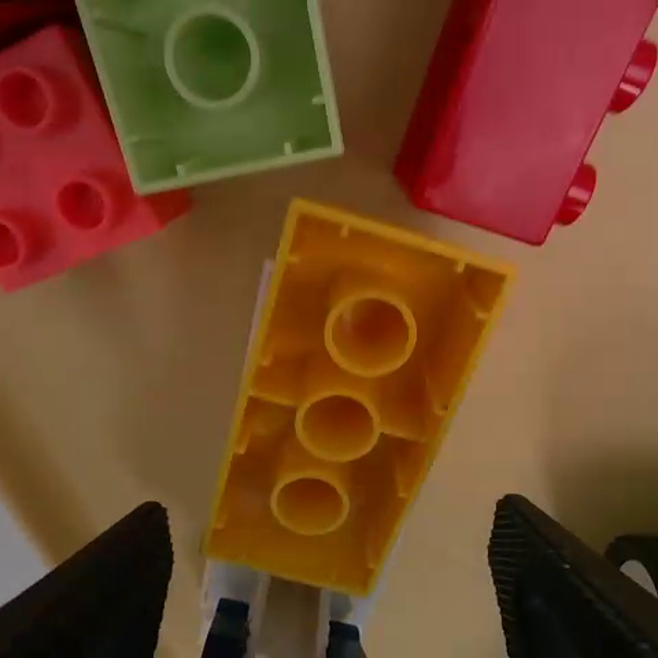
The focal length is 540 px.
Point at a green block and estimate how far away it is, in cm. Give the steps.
Position in the image: (141, 122)
Edge pixels: (106, 99), (327, 56)
Size in the image = sqrt((327 - 106)**2 + (99 - 56)**2) = 225 px
True size ~ 3.2 cm
Distance from the camera = focal length * true size / size in the image = 540 * 3.2 / 225 = 7.7 cm
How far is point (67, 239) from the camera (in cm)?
8.8
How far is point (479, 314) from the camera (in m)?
0.075
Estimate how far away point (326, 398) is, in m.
0.089
